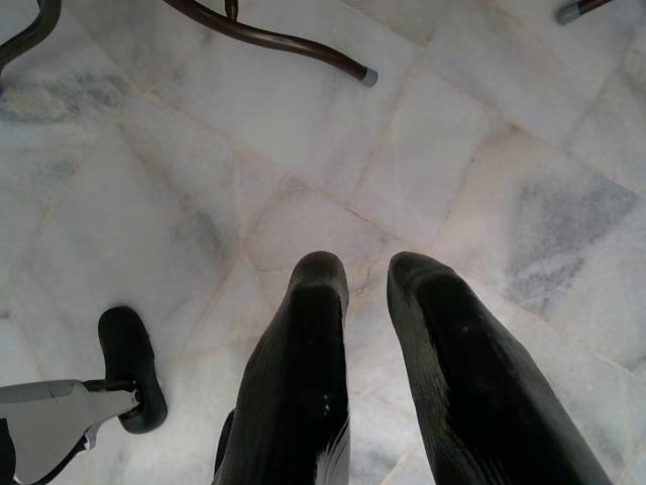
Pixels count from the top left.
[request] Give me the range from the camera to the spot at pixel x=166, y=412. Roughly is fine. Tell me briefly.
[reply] About 64 centimetres.
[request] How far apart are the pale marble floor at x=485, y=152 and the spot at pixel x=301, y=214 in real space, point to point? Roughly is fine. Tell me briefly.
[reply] Straight line: 32 centimetres.
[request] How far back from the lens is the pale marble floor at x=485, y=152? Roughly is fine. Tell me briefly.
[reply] The depth is 67 centimetres.
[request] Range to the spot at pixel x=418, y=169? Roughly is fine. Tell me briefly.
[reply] About 67 centimetres.
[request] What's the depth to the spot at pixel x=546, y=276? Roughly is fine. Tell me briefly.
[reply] 65 centimetres from the camera.
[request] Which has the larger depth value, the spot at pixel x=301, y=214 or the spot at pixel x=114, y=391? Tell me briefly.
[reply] It's the spot at pixel x=301, y=214.
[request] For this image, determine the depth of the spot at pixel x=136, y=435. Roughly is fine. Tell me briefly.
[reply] 64 centimetres.
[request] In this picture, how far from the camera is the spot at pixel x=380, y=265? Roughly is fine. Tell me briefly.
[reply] The depth is 65 centimetres.
